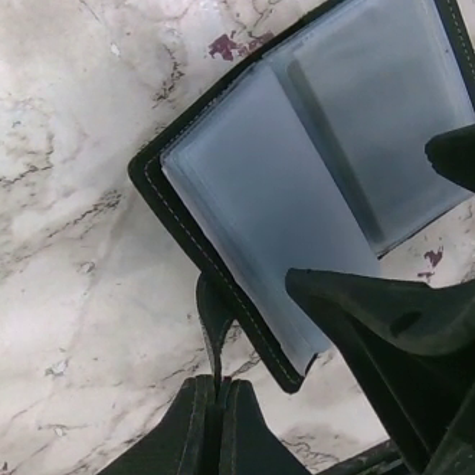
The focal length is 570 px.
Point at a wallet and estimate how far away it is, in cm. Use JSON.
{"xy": [294, 169], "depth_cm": 20.4}
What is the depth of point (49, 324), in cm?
22.6
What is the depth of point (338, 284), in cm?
16.7
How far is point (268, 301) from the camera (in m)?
0.201
